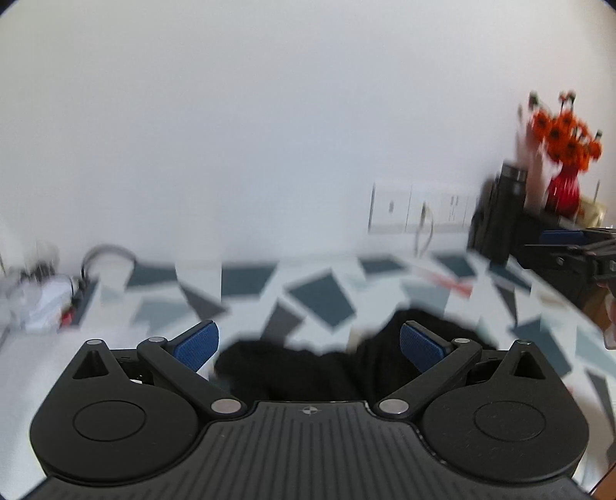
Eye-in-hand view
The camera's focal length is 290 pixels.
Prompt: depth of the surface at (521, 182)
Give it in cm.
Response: Around 46.6 centimeters.

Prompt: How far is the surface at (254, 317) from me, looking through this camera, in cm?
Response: Depth: 36.3 centimeters.

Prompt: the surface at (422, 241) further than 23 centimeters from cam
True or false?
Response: true

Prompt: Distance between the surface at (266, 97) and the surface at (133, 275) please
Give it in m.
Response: It's about 0.367 meters.

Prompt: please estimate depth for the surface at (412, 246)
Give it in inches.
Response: I'd say 22.2 inches.

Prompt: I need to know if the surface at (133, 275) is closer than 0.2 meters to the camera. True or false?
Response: false

